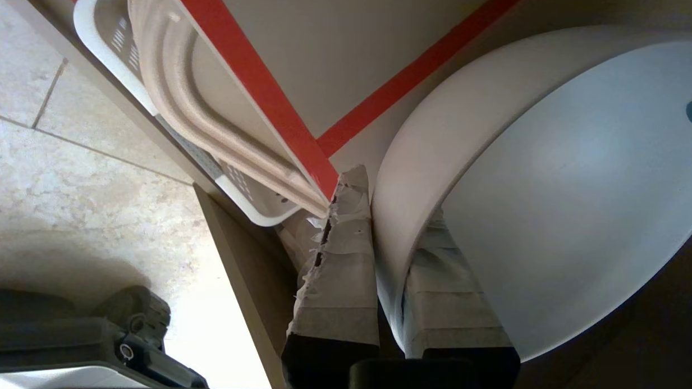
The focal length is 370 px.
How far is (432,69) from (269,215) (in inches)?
11.73

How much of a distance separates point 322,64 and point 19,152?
22.79 inches

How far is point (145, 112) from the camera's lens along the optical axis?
0.449 m

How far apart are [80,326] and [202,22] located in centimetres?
48.1

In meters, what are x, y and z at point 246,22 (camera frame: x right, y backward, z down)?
(-0.029, -0.106, -0.050)

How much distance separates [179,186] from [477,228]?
0.560 metres

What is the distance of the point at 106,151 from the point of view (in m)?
0.551

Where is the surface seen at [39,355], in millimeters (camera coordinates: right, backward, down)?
(-337, -395, 176)

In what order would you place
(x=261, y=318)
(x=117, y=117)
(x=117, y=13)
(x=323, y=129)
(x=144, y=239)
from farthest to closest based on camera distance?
(x=144, y=239), (x=117, y=117), (x=261, y=318), (x=117, y=13), (x=323, y=129)

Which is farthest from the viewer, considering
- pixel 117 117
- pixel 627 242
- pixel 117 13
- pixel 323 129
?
pixel 117 117

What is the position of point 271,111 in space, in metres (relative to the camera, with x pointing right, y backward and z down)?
(-0.025, -0.124, -0.028)

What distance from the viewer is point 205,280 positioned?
73.8 cm

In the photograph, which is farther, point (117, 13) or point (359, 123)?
point (117, 13)

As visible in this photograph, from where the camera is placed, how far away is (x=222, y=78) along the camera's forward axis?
0.205m

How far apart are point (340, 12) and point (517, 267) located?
0.518 feet

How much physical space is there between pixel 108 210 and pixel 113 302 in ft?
0.507

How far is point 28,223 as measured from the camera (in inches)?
21.34

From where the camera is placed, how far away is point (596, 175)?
18.0 centimetres

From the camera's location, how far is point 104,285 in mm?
641

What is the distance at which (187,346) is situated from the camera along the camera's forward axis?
0.788 m

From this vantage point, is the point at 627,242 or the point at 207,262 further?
the point at 207,262

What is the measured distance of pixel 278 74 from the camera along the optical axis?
118 millimetres

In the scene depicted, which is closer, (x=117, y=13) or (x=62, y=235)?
(x=117, y=13)
